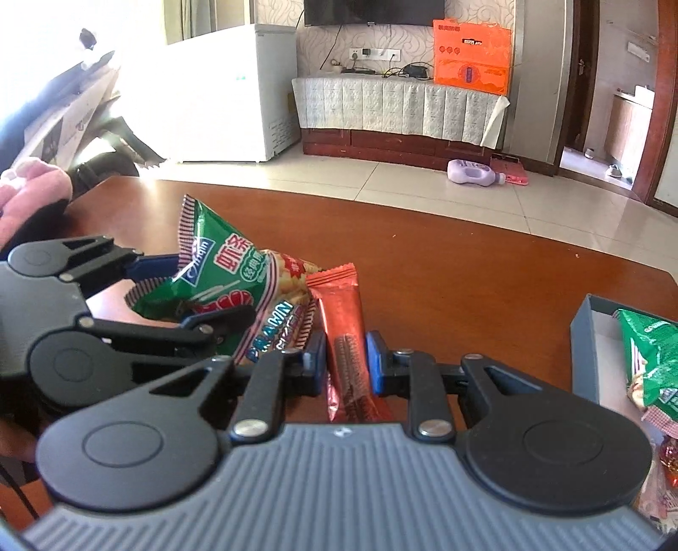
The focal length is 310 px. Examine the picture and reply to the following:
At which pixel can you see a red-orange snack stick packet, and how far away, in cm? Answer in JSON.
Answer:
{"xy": [341, 314], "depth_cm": 13.2}

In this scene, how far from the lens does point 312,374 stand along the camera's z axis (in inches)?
3.46

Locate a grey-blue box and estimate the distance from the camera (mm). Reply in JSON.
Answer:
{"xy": [587, 339], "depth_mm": 188}

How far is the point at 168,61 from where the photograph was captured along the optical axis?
146.8 centimetres

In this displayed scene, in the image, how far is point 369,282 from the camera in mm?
302

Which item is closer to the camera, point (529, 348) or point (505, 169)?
point (529, 348)

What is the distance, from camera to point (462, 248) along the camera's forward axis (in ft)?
1.13

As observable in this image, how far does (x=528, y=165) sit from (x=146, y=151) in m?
2.23

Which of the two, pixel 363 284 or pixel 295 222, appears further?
pixel 295 222

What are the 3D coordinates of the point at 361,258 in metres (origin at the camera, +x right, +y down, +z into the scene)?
(0.017, -0.001, 0.332)

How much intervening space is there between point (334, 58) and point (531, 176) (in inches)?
60.29

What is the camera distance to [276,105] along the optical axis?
171.7 centimetres

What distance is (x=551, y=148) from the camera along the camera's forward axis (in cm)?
168.7

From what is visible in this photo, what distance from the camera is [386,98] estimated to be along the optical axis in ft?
5.07

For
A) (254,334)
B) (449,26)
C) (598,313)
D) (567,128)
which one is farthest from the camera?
(567,128)

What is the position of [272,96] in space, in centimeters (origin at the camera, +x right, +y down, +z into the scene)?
(-42.9, -96.7, 166.1)

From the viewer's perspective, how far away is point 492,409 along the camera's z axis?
0.06m

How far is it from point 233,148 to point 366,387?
195.5 cm

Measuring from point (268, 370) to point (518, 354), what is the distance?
226 millimetres
